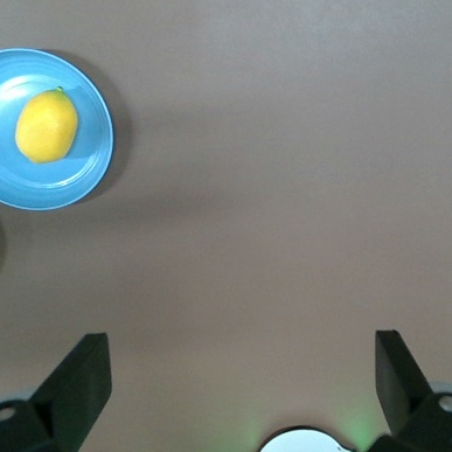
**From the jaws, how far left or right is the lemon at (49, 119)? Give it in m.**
Probably 0.233 m to the left.

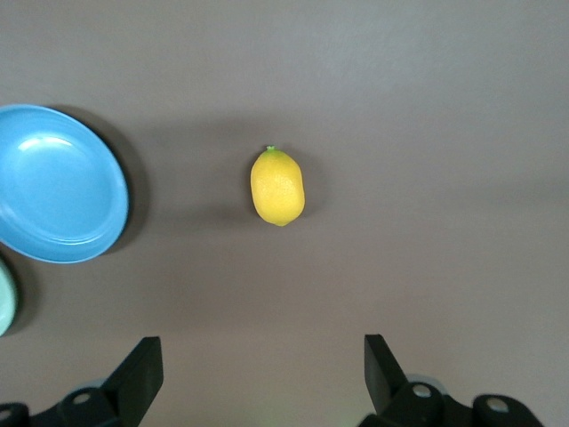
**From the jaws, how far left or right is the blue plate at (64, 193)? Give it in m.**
Probably 0.269 m to the left.

